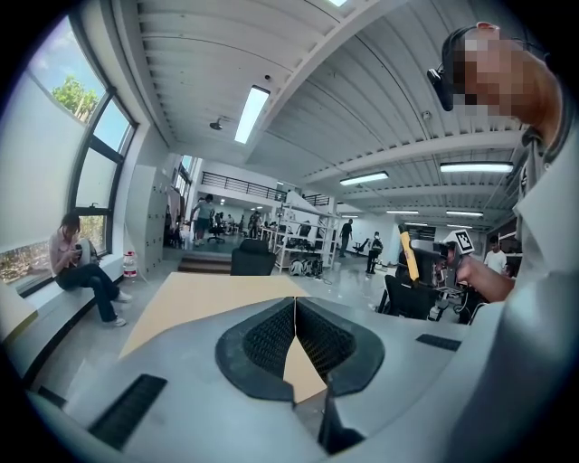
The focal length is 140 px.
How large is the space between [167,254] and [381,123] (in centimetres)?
472.8

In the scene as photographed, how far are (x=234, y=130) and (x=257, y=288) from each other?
2686 mm

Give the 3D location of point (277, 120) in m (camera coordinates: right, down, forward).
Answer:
(-0.228, -1.758, 1.814)

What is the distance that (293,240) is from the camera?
4.059m

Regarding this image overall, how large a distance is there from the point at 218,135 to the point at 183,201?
7.080ft

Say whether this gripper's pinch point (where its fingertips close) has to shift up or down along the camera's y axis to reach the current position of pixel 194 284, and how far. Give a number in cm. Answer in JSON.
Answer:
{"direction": "down", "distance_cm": 31.1}

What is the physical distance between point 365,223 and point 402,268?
14.063 feet

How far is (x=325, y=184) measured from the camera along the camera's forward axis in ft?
13.959

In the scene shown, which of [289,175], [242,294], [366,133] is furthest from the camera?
[289,175]

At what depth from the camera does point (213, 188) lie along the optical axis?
14.706 ft

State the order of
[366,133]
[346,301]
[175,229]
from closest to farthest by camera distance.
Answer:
[366,133], [346,301], [175,229]

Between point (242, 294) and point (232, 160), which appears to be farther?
point (232, 160)

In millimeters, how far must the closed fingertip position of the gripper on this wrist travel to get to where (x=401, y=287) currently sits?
1344

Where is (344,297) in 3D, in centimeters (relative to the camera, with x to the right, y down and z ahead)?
(108.9, 136.0, 258.9)

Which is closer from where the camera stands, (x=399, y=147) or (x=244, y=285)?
(x=244, y=285)

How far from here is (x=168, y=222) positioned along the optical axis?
106.17 inches

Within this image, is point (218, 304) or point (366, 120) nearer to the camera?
point (218, 304)

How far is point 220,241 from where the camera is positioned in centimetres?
466.3

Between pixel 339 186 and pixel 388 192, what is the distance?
152.5 centimetres

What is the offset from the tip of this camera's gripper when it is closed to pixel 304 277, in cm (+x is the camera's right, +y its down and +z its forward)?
(32.4, 113.8, 336.3)

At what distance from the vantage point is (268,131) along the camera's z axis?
6.916 ft

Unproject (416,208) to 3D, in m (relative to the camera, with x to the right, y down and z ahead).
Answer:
(4.483, -0.839, 3.890)

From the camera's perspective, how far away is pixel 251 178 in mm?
4899

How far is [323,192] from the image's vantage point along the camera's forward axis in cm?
443.1

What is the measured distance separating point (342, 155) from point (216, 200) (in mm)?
4652

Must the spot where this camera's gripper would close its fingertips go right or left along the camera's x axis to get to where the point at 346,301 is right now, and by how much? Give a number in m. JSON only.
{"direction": "right", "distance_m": 1.051}

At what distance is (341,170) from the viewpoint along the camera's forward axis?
2.869 meters
